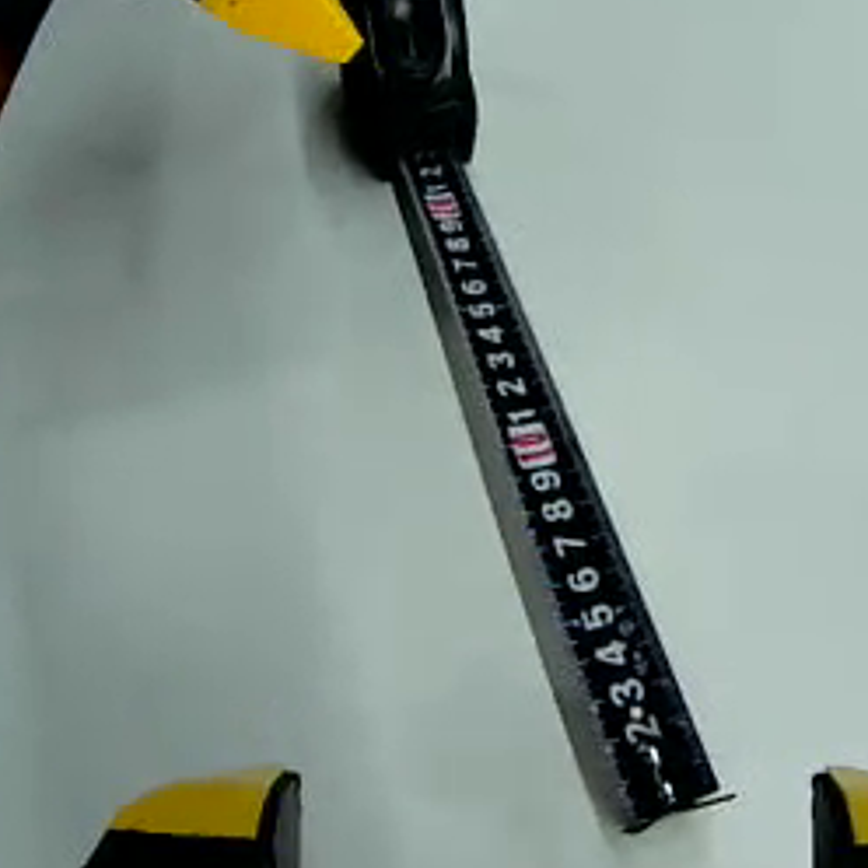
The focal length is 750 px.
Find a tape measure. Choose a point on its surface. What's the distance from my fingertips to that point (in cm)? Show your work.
Where the fingertips would meet: at (557, 771), depth ≈ 12.5 cm
Tape measure: at (603, 659), depth ≈ 16.6 cm
Ahead = object depth - fingertip depth = 16.6 - 12.5 = 4.1 cm
Right of the fingertips ≈ 1.2 cm
Down from the fingertips ≈ -0.9 cm
Straight-line distance = √(ahead² + right² + down²) = √(4.1² + 1.2² + (-0.9)²) = 4.4 cm
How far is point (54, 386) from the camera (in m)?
0.222
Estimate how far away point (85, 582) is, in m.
0.189
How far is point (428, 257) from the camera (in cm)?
23.5
